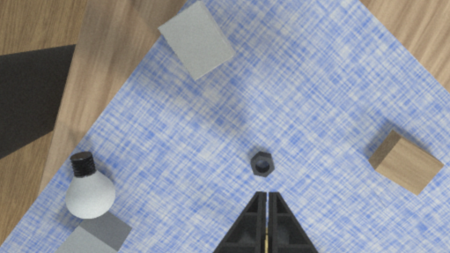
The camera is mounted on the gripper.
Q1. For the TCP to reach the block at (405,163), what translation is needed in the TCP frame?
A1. Right 9.7cm, up 0.6cm, forward 4.0cm

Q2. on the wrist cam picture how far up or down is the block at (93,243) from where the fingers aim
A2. Down 5.1cm

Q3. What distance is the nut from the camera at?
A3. 23.1cm

